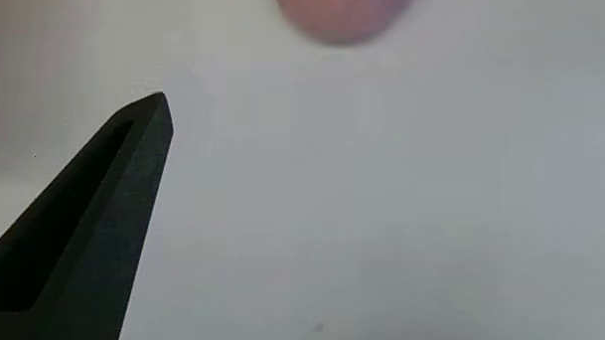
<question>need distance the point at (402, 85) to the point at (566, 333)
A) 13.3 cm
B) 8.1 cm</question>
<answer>A) 13.3 cm</answer>
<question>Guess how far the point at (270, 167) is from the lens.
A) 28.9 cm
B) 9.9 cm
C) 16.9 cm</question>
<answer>A) 28.9 cm</answer>
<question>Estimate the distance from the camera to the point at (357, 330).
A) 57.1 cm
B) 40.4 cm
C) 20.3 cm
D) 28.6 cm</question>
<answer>D) 28.6 cm</answer>
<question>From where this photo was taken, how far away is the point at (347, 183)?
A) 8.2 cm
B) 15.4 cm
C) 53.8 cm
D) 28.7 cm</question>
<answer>D) 28.7 cm</answer>
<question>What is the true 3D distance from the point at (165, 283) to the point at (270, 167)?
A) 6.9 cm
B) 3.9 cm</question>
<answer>A) 6.9 cm</answer>
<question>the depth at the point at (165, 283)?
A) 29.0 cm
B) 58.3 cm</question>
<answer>A) 29.0 cm</answer>
